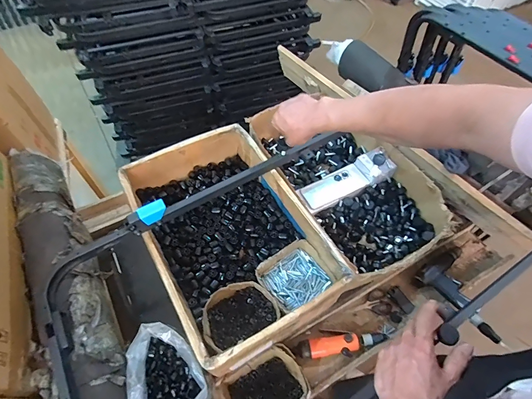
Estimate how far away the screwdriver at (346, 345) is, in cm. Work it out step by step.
Edge pixels: (294, 352), (387, 336)
Actual span parallel to the image plane: about 22.3 cm
Apparent span = sqrt((387 - 294)^2 + (352 - 336)^2) = 94 px
Focal length: about 310 px
Distance from the camera = focal length * actual span / apparent span = 310 * 22.3 / 94 = 73.5 cm
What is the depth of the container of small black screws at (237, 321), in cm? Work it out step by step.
Edge pixels: (203, 339), (274, 297)
Actual span parallel to the image plane: about 18.7 cm
Apparent span = sqrt((274 - 203)^2 + (339 - 297)^2) = 82 px
Distance from the camera = focal length * actual span / apparent span = 310 * 18.7 / 82 = 70.7 cm
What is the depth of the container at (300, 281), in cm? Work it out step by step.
Edge pixels: (268, 291), (319, 256)
Actual span parallel to the image plane: about 15.0 cm
Apparent span = sqrt((319 - 268)^2 + (291 - 256)^2) = 62 px
Distance from the camera = focal length * actual span / apparent span = 310 * 15.0 / 62 = 75.0 cm
